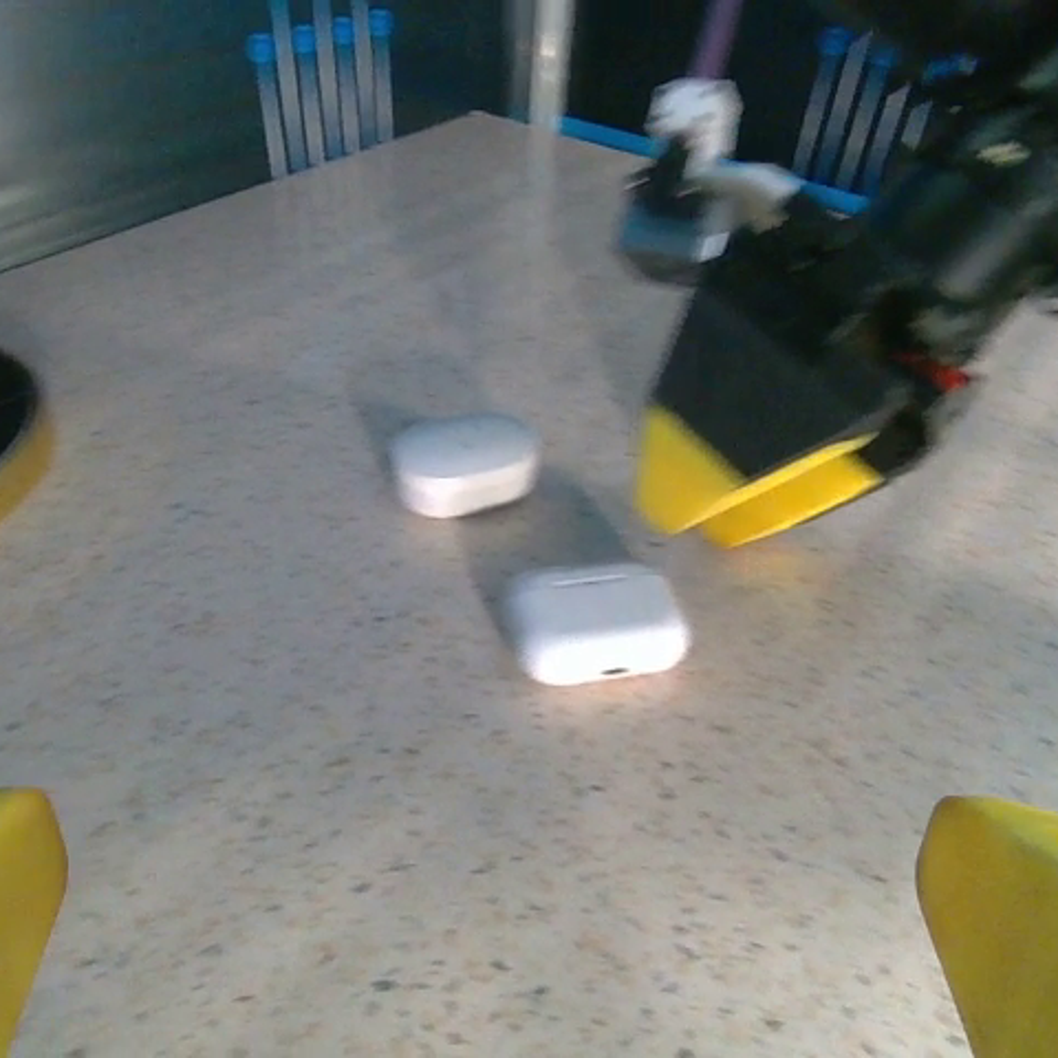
| camera range to the white charging case located at column 594, row 622 | 10.9 in |
| object length the white charging case located at column 594, row 622 | 2.3 in |
| the white charging case located at column 594, row 622 grasp width | 1.5 in |
